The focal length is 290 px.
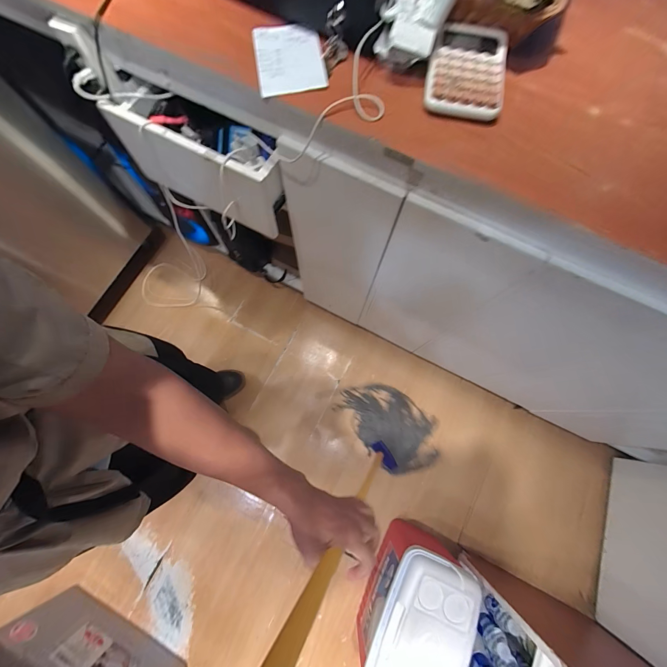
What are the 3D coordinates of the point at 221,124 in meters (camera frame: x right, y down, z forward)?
(-0.238, -0.444, 0.609)

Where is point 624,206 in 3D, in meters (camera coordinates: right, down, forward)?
(0.410, -0.178, 0.403)

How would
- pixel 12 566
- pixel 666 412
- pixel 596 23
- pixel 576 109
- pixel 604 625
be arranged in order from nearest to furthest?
pixel 12 566, pixel 576 109, pixel 596 23, pixel 666 412, pixel 604 625

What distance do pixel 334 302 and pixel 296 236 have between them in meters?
0.307

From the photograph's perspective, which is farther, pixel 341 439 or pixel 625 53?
pixel 341 439

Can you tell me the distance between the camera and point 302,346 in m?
1.281

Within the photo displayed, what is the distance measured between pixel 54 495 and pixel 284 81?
66.1 cm

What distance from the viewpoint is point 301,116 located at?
463mm

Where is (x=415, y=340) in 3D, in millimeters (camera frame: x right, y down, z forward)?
(298, 26, 1046)

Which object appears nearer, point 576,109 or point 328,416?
point 576,109

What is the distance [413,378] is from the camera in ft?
3.983

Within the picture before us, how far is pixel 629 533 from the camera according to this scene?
40.25 inches

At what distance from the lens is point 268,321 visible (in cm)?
130.5

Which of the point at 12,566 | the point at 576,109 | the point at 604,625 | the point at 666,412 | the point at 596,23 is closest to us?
the point at 12,566

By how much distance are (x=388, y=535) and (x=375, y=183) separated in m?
1.157

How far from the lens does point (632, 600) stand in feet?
3.025

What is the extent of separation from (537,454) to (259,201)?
1.395 metres

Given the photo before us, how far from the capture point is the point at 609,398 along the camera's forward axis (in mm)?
763

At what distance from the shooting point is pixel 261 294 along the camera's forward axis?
1.325 m

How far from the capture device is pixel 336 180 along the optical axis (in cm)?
53.6

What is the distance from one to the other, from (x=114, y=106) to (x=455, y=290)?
83.7 cm

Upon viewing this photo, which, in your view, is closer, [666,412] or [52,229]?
[666,412]

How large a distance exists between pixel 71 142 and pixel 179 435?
3.550 feet
